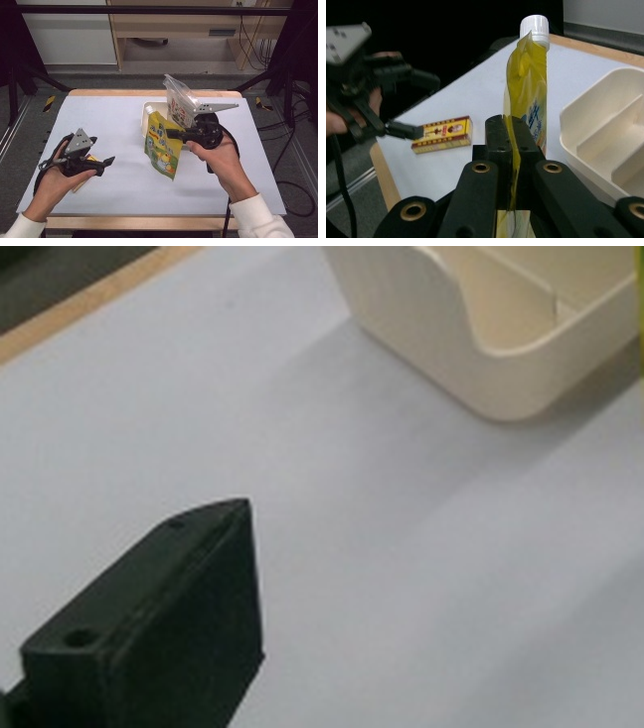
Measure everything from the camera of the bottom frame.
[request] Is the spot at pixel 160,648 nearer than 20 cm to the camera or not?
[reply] Yes.
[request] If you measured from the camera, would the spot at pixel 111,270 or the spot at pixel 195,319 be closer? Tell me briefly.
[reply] It's the spot at pixel 195,319.
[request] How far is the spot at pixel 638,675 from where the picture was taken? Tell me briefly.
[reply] Somewhere near 22.0 cm.
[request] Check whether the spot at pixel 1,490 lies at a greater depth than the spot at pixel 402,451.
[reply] Yes.
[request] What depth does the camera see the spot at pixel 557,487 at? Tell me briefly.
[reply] Depth: 27.5 cm.
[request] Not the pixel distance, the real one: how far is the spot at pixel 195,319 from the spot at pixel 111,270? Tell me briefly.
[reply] 134.3 cm
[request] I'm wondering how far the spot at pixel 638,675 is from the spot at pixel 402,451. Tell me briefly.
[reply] Estimated: 13.8 cm.
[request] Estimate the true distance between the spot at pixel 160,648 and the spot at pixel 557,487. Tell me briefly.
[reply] It comes to 23.0 cm.
